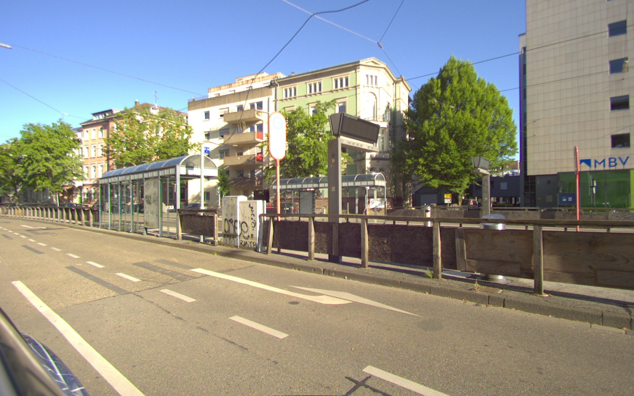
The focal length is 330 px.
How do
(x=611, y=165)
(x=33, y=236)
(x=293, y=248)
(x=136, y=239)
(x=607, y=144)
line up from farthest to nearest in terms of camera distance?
1. (x=607, y=144)
2. (x=611, y=165)
3. (x=33, y=236)
4. (x=136, y=239)
5. (x=293, y=248)

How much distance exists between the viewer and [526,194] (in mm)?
45691

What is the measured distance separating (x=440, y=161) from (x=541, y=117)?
536 inches

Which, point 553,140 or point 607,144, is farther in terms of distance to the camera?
point 553,140

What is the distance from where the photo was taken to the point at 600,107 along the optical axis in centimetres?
3012

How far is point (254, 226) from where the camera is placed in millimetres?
8771

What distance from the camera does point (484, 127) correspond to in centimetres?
2862

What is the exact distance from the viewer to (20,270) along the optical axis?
730 centimetres

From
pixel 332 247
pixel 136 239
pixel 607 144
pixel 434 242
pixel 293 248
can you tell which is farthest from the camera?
pixel 607 144

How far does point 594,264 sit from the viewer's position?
166 inches

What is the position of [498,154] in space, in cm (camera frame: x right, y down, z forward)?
(1792, -394, 3167)

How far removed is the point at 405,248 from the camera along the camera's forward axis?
234 inches

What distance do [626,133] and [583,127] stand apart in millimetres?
3072

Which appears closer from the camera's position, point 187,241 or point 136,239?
point 187,241

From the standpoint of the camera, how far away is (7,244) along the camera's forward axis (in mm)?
12352

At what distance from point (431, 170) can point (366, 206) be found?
1624 centimetres

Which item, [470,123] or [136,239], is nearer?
[136,239]

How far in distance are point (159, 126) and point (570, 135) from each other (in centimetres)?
4899

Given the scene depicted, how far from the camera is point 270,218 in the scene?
27.3 feet

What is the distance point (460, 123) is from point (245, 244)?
25.2 m

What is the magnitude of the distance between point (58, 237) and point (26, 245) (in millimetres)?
2220

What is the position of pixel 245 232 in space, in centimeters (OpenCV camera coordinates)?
(-183, 94, 899)

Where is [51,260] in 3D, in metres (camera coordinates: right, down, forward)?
(-6.75, 1.61, 8.51)
